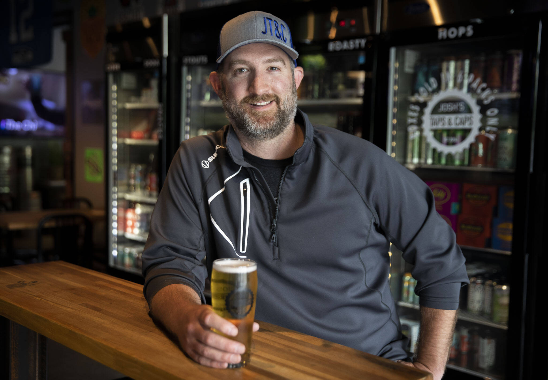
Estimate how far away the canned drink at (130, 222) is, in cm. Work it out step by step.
Endpoints: (130, 207), (130, 233)
Physical span ≈ 24.8 cm
Span in pixels = 233 − 207 = 26 px
Focal length ≈ 510 px
Depth = focal length × physical span ÷ span in pixels = 510 × 24.8 ÷ 26 = 486.5 cm
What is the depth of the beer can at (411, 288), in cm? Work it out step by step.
Endpoints: (413, 278), (410, 303)
Physical span ≈ 16.2 cm
Span in pixels = √((413 − 410)² + (303 − 278)²) = 25 px
Depth = focal length × physical span ÷ span in pixels = 510 × 16.2 ÷ 25 = 330.5 cm
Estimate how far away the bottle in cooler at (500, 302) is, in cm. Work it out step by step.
Endpoints: (501, 284), (499, 323)
Physical span ≈ 21.6 cm
Span in pixels = √((501 − 499)² + (323 − 284)²) = 39 px
Depth = focal length × physical span ÷ span in pixels = 510 × 21.6 ÷ 39 = 282.5 cm
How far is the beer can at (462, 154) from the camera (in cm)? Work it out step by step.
Endpoints: (460, 130), (460, 165)
Physical span ≈ 20.8 cm
Span in pixels = 165 − 130 = 35 px
Depth = focal length × physical span ÷ span in pixels = 510 × 20.8 ÷ 35 = 303.1 cm
